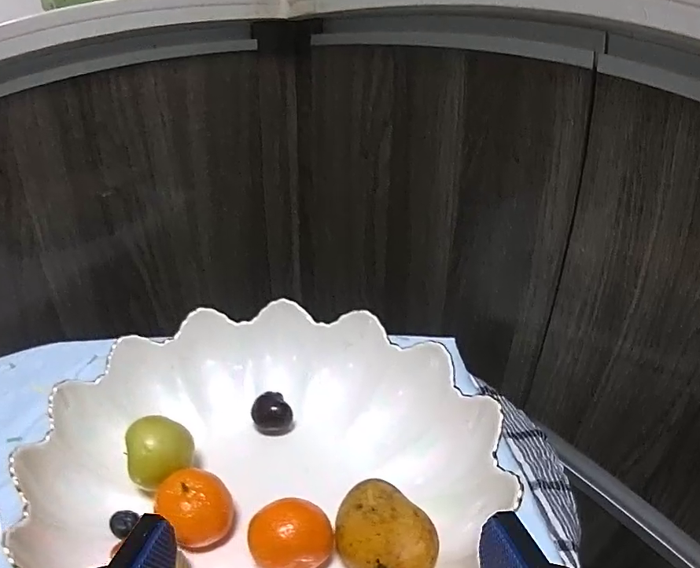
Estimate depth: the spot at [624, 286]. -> Roughly 12.4 inches from the viewpoint.
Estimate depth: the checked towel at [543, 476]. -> Roughly 11.9 inches from the viewpoint.
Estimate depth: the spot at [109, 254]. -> Roughly 20.3 inches from the viewpoint.
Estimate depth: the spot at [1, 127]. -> Roughly 15.1 inches from the viewpoint.
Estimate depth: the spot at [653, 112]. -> Roughly 10.4 inches from the viewpoint.
